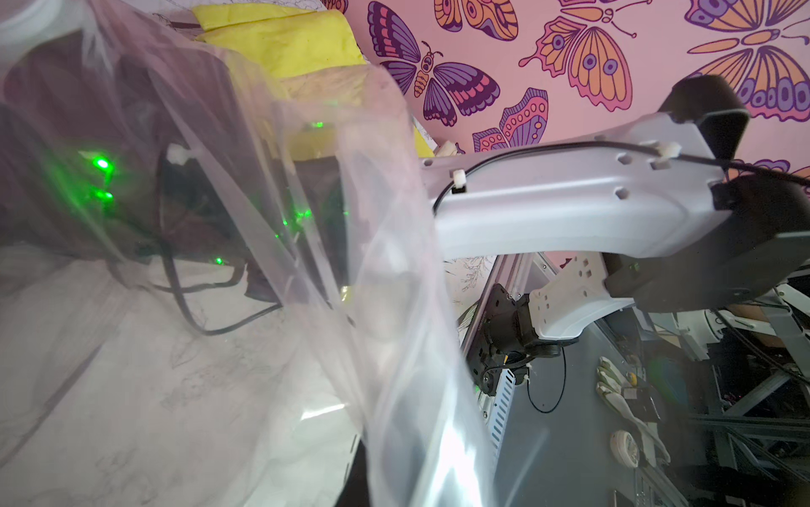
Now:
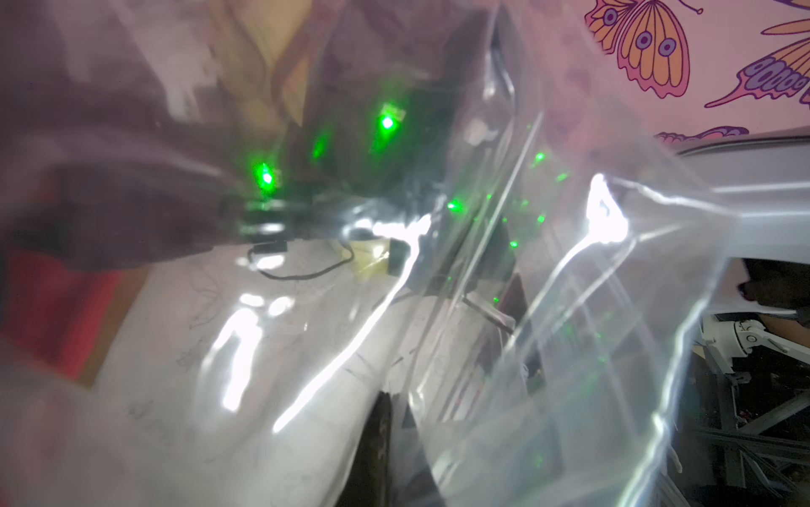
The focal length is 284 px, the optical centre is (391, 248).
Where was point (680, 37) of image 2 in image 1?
[620, 58]
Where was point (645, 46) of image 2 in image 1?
[591, 66]
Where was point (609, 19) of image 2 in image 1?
[557, 44]
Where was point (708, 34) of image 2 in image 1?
[643, 55]
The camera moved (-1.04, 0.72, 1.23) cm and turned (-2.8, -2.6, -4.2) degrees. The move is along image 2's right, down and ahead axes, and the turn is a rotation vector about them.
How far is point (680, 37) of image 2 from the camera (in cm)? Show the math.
In image 1: (620, 58)
Lens distortion: small, but non-square pixels can throw off triangulation
Estimated depth ≈ 41.6 cm
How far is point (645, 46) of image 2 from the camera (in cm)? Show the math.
In image 1: (591, 66)
Lens distortion: small, but non-square pixels can throw off triangulation
Estimated depth ≈ 44.0 cm
